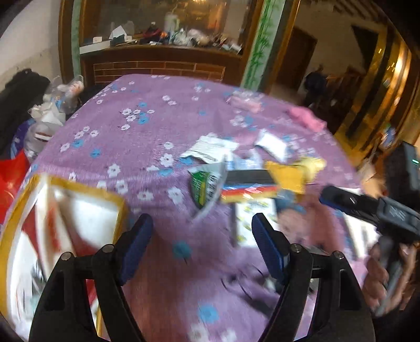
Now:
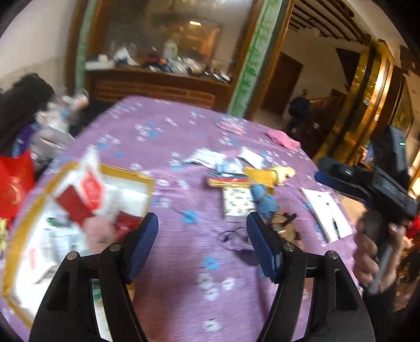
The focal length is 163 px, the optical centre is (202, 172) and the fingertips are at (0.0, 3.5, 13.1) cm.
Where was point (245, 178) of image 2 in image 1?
[268, 185]
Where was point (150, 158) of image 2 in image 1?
[134, 155]
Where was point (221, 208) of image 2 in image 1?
[231, 231]
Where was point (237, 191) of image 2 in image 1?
[255, 204]
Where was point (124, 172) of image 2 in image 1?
[90, 187]
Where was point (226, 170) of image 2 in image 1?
[239, 169]
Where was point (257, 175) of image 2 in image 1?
[282, 176]
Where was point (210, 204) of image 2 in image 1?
[214, 225]
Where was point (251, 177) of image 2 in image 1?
[275, 179]
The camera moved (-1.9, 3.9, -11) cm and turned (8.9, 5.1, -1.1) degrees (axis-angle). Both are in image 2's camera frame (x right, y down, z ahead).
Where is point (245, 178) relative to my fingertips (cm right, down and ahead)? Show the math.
Same point in image 1: (268, 185)
Lens distortion: small
Without the rotation = (268, 185) rotated by (-8.9, -5.1, 1.1) degrees = (253, 211)
Disparity in y = 211 - 178 = 33 px
Pixels from centre = 211 - 172 = 39 px
Depth = (focal length * move down - pixels from centre * move ahead) / disparity = (163 * 3.9 - 39 * (-11)) / 33 = (635.7 - (-429)) / 33 = 1064.7 / 33 = 32.3 cm
Right of the camera ~ 9.0 cm
Down from the camera ~ 1.2 cm
From the fingertips = (right, down, depth) - fingertips = (9.0, 1.2, 32.3) - (0.0, 3.5, 13.1) = (9.0, -2.3, 19.2) cm
Between the fingers? no
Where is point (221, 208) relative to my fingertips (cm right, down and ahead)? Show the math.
Same point in image 1: (231, 231)
Lens distortion: small
Without the rotation = (231, 231) rotated by (-8.9, -5.1, 1.1) degrees = (216, 261)
Disparity in y = 261 - 208 = 53 px
Pixels from centre = 261 - 172 = 89 px
Depth = (focal length * move down - pixels from centre * move ahead) / disparity = (163 * 3.9 - 89 * (-11)) / 53 = (635.7 - (-979)) / 53 = 1614.7 / 53 = 30.5 cm
Right of the camera ~ 3.8 cm
Down from the camera ~ 6.8 cm
From the fingertips = (right, down, depth) - fingertips = (3.8, 6.8, 30.5) - (0.0, 3.5, 13.1) = (3.8, 3.3, 17.4) cm
Between the fingers? no
